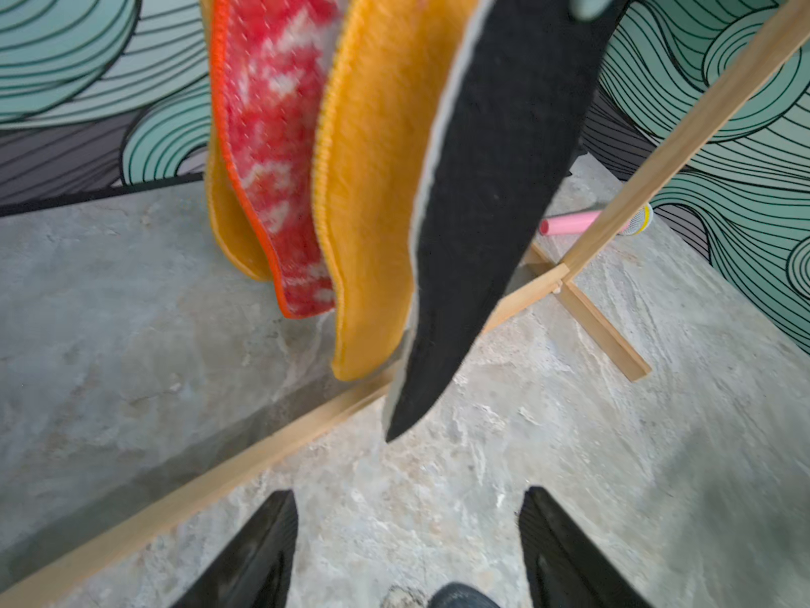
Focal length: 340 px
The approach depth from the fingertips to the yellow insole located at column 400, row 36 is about 0.062 m.
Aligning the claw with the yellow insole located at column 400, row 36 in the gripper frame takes 0.002 m left and 0.110 m up.
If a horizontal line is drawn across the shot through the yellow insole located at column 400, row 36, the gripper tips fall below it.
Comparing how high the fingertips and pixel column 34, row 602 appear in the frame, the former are higher.
